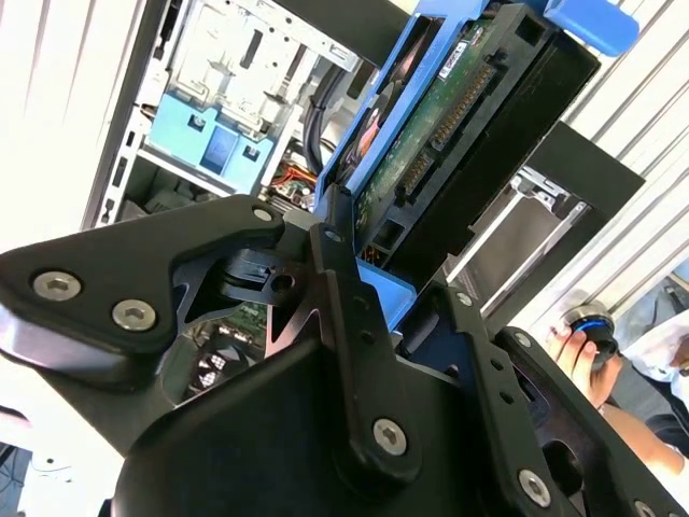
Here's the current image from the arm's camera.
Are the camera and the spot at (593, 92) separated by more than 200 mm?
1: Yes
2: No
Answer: 1: Yes
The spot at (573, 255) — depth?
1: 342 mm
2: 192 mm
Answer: 1: 342 mm
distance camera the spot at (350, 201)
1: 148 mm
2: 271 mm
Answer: 1: 148 mm
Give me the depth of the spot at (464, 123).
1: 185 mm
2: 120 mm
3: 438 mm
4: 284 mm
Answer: 2: 120 mm
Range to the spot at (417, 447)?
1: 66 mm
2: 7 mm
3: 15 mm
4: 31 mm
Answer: 1: 66 mm
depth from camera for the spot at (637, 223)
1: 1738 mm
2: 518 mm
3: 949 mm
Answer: 2: 518 mm
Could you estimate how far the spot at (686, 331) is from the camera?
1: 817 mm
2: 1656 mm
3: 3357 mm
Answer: 1: 817 mm
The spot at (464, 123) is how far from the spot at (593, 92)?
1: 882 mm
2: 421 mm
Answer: 2: 421 mm
